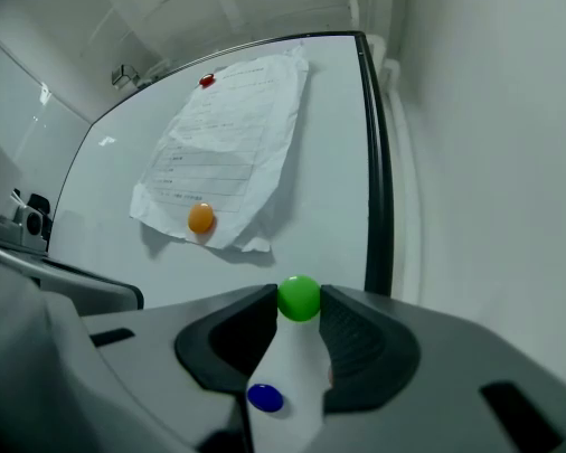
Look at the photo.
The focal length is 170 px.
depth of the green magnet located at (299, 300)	12 centimetres
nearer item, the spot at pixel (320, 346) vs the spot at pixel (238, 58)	The spot at pixel (320, 346)
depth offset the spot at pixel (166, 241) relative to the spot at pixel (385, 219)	5 centimetres
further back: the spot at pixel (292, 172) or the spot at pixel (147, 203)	The spot at pixel (147, 203)
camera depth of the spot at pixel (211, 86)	21 centimetres
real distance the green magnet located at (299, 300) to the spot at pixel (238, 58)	39 centimetres
